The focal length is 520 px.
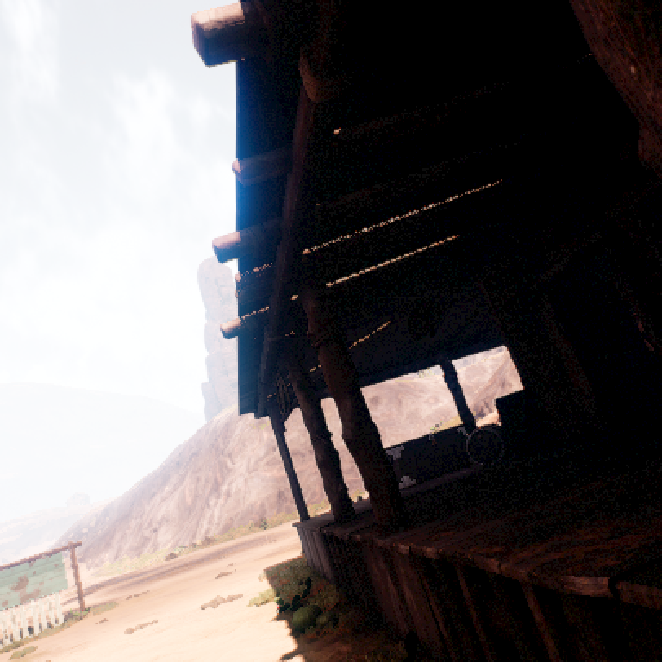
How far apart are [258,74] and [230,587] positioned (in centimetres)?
1166

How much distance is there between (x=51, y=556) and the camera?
16.0 m

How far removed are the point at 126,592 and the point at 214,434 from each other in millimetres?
42872

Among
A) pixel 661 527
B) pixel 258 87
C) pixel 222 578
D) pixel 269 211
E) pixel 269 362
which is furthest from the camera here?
pixel 222 578

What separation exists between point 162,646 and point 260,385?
172 inches

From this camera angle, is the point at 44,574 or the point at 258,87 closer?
the point at 258,87

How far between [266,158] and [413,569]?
3095mm

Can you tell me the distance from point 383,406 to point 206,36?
44.2 metres

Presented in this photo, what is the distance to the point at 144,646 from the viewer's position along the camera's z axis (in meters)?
8.15

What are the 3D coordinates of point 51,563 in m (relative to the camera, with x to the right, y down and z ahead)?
(-9.06, 7.51, 15.98)

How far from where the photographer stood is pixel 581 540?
2278 millimetres

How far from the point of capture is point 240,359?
7.77m

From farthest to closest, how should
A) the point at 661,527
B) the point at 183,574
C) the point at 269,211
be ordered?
the point at 183,574
the point at 269,211
the point at 661,527

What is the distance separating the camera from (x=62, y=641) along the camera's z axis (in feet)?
38.5

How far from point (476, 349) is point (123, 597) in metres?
15.2

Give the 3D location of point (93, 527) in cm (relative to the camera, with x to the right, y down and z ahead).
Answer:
(-3064, 2532, 6416)

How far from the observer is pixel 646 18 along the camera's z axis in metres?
1.27

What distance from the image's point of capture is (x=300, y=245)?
4292 millimetres

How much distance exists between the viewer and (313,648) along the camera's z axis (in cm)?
527

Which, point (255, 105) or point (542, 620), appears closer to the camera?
point (542, 620)

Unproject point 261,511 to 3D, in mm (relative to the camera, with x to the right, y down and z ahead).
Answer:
(-5644, 14364, 40525)

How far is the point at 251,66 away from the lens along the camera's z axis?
2.78 meters

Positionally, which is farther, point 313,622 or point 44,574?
point 44,574
